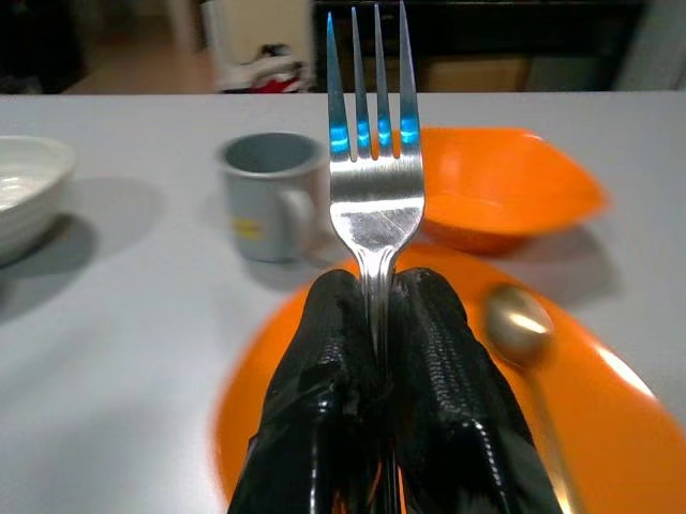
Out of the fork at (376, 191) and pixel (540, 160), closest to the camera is the fork at (376, 191).
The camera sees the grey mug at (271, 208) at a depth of 0.295 metres.
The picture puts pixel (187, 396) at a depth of 0.237 metres.
